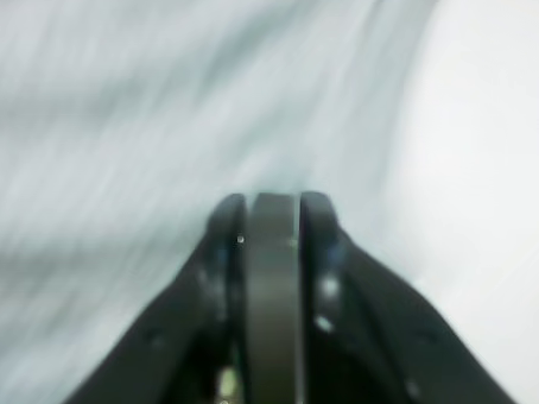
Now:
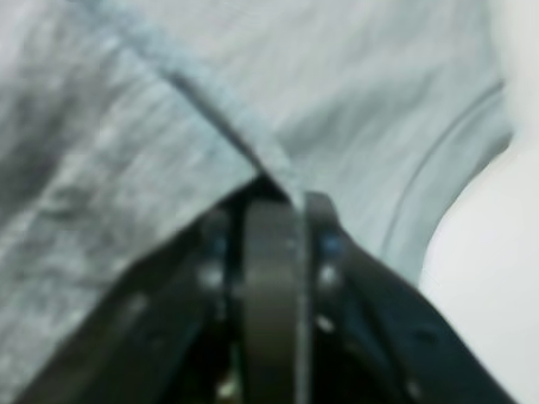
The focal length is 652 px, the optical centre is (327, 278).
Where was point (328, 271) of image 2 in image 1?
on the gripper
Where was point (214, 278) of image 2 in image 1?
on the gripper
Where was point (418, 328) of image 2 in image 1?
on the gripper
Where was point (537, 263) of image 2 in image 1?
out of view
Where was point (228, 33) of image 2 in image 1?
out of view
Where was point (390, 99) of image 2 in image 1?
out of view
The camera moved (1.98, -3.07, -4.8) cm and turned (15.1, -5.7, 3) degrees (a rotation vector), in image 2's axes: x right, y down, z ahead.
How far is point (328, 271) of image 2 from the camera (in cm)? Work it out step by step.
Same point in image 1: it moves with the camera, so can't triangulate
Estimated depth ≈ 9.8 cm
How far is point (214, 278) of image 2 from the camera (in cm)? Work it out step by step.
Same point in image 1: it moves with the camera, so can't triangulate
Estimated depth ≈ 9.6 cm
